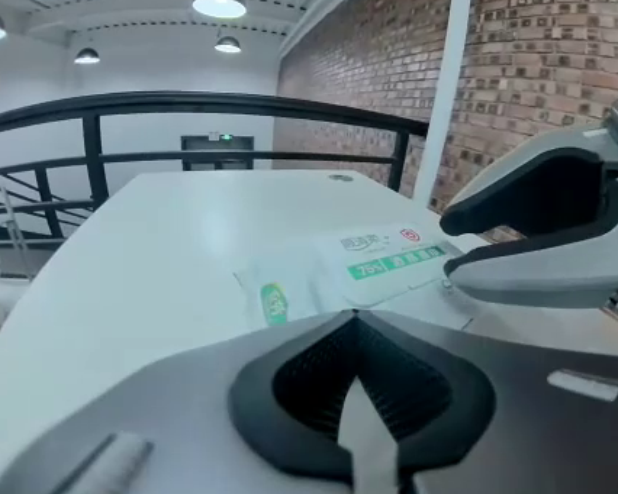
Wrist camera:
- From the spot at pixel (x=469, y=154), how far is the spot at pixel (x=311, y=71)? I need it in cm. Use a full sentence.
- distance from the spot at pixel (x=469, y=154) to the spot at pixel (x=311, y=71) is roughly 294 cm
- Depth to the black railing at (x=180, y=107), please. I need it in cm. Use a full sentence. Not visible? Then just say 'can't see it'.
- The photo places the black railing at (x=180, y=107) at a depth of 68 cm.
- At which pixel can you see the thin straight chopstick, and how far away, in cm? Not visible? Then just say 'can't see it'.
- can't see it
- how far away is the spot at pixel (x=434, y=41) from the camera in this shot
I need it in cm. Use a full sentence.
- The spot at pixel (x=434, y=41) sits 78 cm from the camera.
